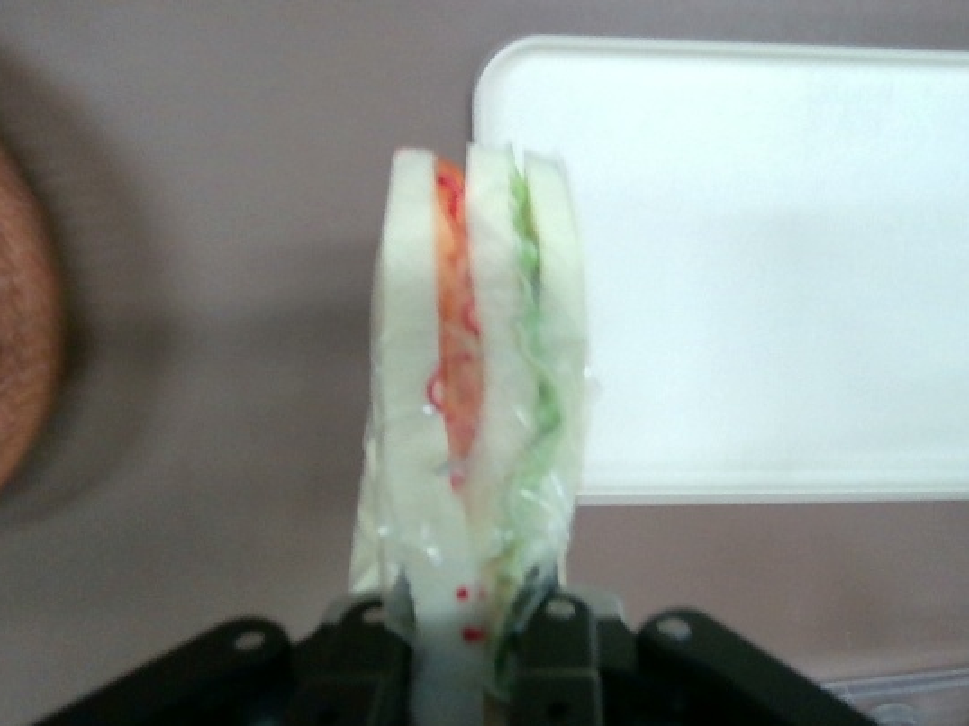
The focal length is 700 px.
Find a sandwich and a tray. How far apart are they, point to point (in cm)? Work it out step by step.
Sandwich: pixel (474, 372), depth ≈ 12.7 cm
Tray: pixel (838, 263), depth ≈ 42.0 cm
Gap across the image ≈ 18.4 cm
Depth gap = 42.0 - 12.7 = 29.3 cm
Total distance = √(gap across the image² + depth gap²) = √(18.4² + 29.3²) = 34.6 cm
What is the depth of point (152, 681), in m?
0.10
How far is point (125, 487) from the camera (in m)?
0.43
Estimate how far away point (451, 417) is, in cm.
12.5
